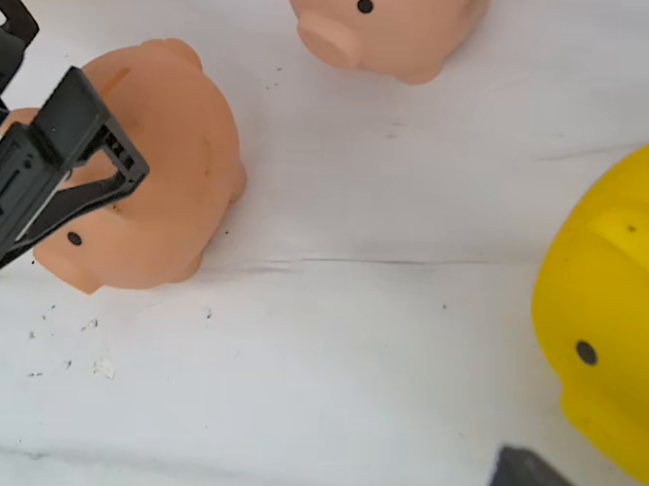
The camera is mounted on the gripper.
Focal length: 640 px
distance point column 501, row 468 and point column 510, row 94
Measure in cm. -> 28.0 centimetres
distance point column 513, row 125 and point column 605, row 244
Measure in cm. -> 13.2 centimetres
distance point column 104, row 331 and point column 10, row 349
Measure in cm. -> 5.8 centimetres
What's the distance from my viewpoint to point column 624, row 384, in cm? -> 23.6 centimetres
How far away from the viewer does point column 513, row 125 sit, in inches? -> 13.9 inches
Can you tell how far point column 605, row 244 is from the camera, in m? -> 0.234 metres
